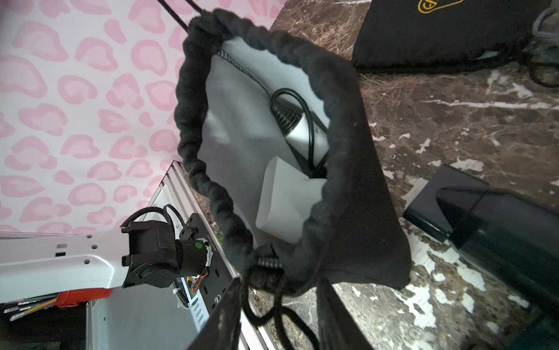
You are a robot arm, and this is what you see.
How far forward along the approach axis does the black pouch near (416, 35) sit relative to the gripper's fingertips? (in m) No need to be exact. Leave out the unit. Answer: 0.26
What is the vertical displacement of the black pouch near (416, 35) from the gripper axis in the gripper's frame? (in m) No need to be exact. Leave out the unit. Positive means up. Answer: +0.13
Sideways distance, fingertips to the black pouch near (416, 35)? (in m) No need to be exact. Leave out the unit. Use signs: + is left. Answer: -0.19
